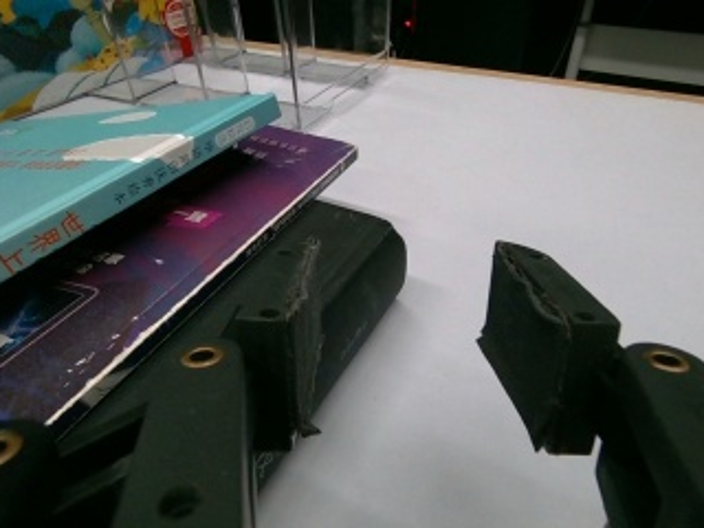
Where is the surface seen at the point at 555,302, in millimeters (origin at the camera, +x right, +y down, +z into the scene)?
(34, 6, 79)

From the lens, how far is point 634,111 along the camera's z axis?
1.120 feet

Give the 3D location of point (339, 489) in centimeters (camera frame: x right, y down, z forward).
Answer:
(-0.3, 6.7, 14.1)

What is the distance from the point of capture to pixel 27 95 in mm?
377

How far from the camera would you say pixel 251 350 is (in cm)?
7.5

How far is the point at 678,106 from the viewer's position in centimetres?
34.6

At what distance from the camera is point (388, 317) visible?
194 mm

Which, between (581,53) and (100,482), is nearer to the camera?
(100,482)

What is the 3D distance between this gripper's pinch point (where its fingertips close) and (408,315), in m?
0.09

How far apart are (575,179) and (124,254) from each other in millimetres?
237

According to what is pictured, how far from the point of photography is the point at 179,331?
5.56 inches

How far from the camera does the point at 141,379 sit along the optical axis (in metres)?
0.13

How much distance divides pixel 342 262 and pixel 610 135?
0.25 metres

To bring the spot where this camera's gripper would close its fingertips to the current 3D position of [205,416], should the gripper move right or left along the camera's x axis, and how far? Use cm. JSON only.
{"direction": "left", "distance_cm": 3.0}

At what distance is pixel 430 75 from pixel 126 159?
32.0 centimetres

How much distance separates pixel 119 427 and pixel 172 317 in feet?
0.25

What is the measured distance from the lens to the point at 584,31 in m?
1.58

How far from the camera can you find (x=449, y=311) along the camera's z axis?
0.640ft

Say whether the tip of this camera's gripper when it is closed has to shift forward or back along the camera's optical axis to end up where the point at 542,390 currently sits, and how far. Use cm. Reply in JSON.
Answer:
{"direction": "back", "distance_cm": 3.2}

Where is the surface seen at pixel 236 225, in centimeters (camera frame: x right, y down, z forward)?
(-4.0, -1.4, 17.0)

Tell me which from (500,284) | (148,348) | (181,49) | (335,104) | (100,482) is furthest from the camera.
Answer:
(181,49)

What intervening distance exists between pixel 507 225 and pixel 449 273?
5.0 centimetres

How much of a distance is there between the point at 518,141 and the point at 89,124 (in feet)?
0.81

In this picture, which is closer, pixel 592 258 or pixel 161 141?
pixel 161 141

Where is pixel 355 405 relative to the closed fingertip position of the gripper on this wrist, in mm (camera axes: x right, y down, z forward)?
(-11, 42, 51)

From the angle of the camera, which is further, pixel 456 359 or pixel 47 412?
pixel 456 359

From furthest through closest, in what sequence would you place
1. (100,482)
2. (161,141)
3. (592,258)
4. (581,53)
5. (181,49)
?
(581,53), (181,49), (592,258), (161,141), (100,482)
